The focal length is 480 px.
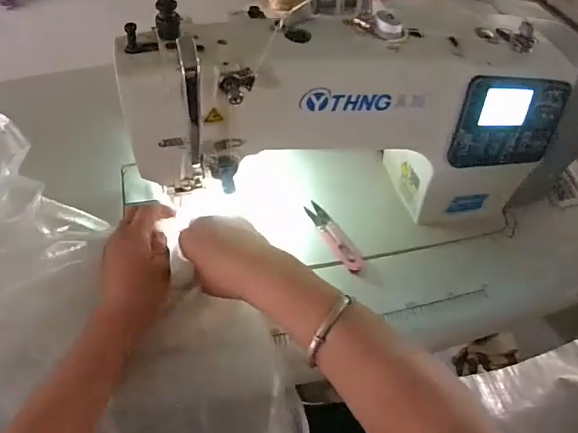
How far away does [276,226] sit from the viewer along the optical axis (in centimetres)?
51.9

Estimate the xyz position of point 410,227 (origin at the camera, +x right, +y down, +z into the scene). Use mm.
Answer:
(142, 12, 542)

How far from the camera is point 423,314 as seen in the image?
19.08 inches

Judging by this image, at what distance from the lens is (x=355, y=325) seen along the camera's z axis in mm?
350

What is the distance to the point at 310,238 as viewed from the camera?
0.514 metres

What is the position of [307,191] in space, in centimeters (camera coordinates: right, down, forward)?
(2.2, -2.9, 56.5)

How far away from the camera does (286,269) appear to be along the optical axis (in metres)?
0.393

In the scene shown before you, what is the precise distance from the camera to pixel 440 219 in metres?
0.551

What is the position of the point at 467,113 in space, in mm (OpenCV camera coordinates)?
(170, -91, 418)

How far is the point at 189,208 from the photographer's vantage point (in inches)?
20.31

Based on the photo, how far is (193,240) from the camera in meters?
0.437

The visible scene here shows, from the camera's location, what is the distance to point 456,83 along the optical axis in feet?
1.326
